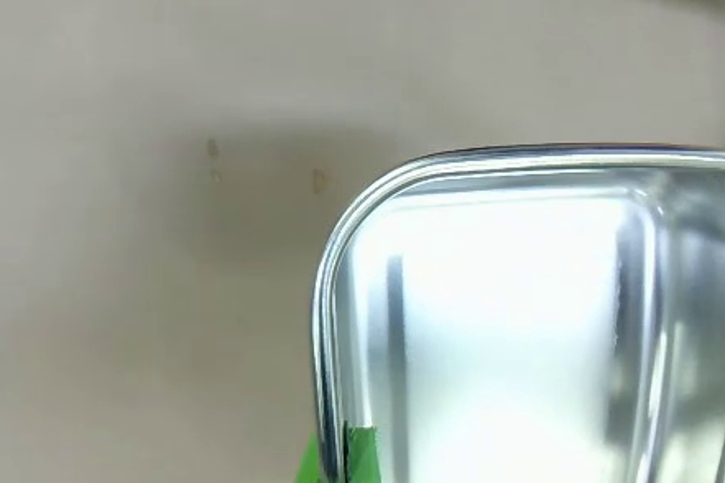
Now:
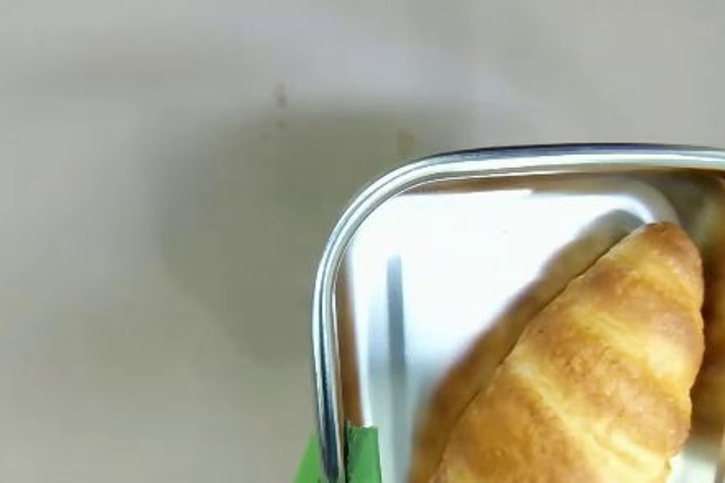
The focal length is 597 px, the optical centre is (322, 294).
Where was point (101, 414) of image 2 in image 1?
[78, 416]
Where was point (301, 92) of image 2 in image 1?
[226, 145]
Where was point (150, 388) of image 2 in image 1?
[118, 392]
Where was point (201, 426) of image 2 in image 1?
[161, 423]
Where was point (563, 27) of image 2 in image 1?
[451, 69]
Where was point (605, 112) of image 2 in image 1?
[495, 139]
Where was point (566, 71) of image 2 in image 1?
[456, 107]
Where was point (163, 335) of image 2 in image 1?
[126, 348]
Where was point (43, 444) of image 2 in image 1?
[32, 443]
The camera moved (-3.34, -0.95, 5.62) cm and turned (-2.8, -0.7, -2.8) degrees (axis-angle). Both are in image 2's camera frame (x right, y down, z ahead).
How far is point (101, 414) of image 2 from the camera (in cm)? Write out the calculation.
Same point in image 1: (78, 416)
Lens distortion: too large to triangulate
Estimated depth ≈ 26.1 cm
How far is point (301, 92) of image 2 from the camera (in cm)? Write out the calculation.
Same point in image 1: (226, 145)
Lens distortion: too large to triangulate
Estimated depth ≈ 24.3 cm
